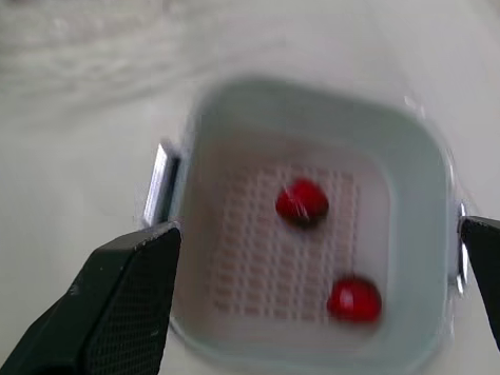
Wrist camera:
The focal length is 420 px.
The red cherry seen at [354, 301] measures 3 cm across.
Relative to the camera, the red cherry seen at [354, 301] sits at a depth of 25 cm.
